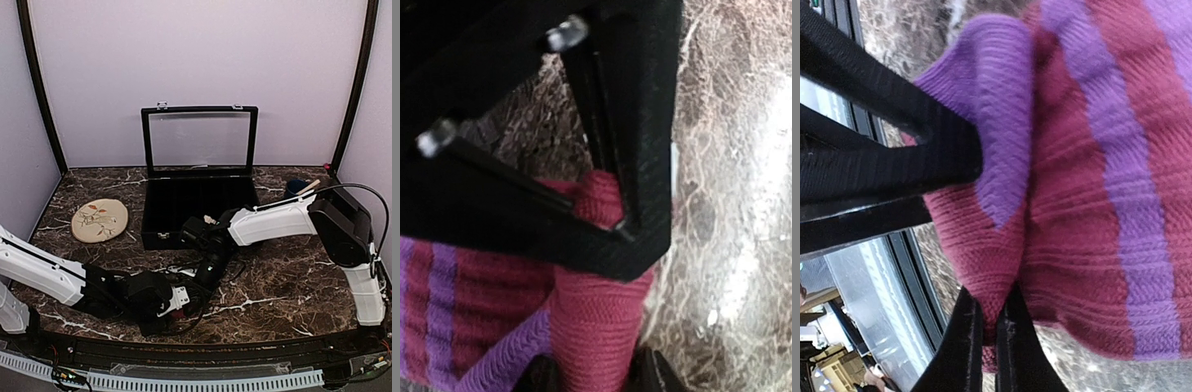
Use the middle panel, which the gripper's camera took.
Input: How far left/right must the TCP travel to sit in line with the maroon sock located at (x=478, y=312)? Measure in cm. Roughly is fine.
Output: 4 centimetres to the left
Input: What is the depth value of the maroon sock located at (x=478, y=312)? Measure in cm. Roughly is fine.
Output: ~10 centimetres
